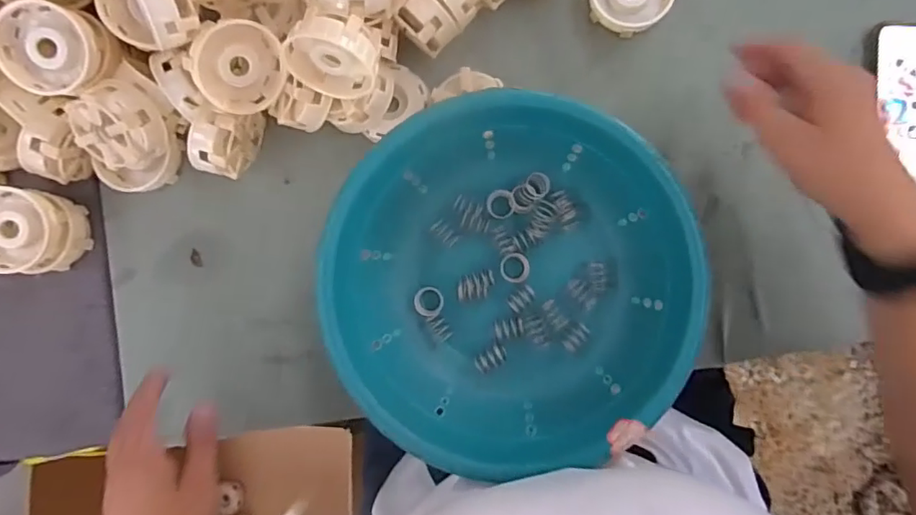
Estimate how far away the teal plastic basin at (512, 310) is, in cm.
42.9
